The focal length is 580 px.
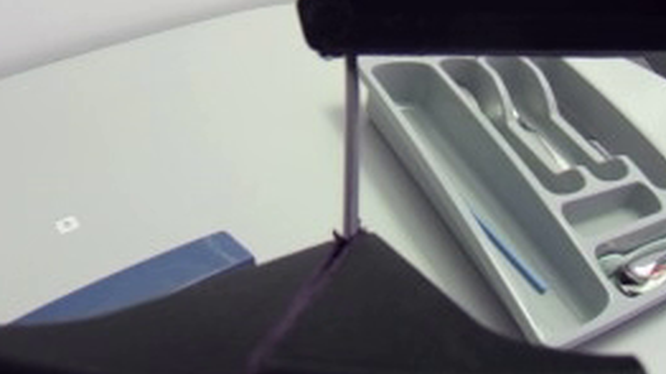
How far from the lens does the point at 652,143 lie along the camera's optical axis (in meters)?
0.560

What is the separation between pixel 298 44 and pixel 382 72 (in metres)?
0.172

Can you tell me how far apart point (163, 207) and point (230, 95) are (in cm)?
18.5

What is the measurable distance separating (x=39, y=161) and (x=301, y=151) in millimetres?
258

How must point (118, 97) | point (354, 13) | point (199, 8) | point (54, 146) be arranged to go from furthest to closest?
point (199, 8) → point (118, 97) → point (54, 146) → point (354, 13)

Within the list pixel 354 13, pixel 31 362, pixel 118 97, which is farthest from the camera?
pixel 118 97

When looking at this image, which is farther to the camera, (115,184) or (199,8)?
(199,8)

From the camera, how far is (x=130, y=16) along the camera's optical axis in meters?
0.691

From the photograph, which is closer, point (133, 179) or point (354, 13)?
point (354, 13)

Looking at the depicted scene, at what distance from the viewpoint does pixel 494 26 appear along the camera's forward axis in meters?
0.085

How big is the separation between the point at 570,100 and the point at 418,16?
0.646 m

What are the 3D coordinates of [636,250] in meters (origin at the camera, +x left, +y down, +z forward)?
(-0.281, 0.068, 0.485)

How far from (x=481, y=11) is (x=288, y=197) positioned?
0.435 metres

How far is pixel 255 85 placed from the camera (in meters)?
0.646

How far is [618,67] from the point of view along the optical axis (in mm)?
815

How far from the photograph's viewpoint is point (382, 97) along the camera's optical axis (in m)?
0.554

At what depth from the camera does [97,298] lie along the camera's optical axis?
0.509 feet

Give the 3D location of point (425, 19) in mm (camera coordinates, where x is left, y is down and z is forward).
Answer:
(-15, -27, 88)

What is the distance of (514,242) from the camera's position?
497 mm

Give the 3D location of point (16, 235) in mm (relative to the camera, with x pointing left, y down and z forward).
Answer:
(264, 48, 430)

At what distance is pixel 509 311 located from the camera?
43.9 centimetres

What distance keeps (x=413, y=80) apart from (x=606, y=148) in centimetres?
24.0

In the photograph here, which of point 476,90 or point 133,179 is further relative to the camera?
point 476,90
